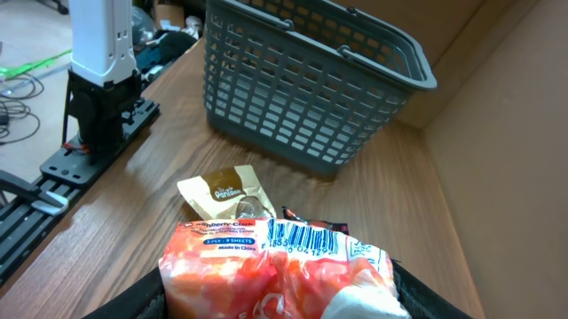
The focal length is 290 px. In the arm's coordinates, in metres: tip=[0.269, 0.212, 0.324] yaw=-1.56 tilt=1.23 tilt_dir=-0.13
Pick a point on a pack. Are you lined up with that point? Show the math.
Pack: at (266, 270)
Where the gripper would land, going straight down: (280, 264)
Gap right in the picture ≈ -0.009 m
Gap up in the picture ≈ -0.009 m
Picture right, in the arm's axes = (cos(yaw), sin(yaw)) = (cos(-1.56), sin(-1.56)) = (0.011, -1.000)
Picture up, in the arm's axes = (-sin(yaw), cos(yaw)) = (1.000, 0.011)
Move = gap right · picture right + gap up · picture up = -0.009 · (0.011, -1.000) + (-0.009) · (1.000, 0.011) = (-0.009, 0.009) m
Goal = tip + move = (0.269, 0.212) + (-0.009, 0.009) = (0.260, 0.221) m
Distance to move = √((-0.009)² + 0.009²) = 0.013 m
Lined up (within 0.02 m)? 0.013 < 0.02, so yes
